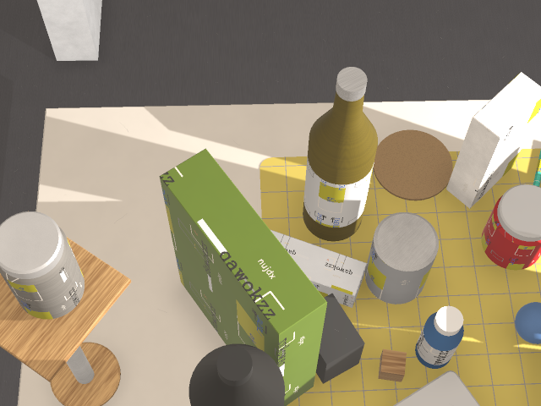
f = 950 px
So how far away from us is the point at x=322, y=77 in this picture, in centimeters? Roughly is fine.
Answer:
242 centimetres
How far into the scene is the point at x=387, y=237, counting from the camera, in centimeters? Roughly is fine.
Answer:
108 centimetres
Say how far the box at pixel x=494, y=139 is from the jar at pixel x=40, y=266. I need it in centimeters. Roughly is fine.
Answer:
55 centimetres
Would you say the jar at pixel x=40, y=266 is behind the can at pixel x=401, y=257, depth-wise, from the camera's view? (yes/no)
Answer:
No
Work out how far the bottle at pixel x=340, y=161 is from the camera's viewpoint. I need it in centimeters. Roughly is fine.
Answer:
102 centimetres
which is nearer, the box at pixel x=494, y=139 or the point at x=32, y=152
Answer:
The box at pixel x=494, y=139
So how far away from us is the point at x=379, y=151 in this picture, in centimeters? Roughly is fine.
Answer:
125 centimetres
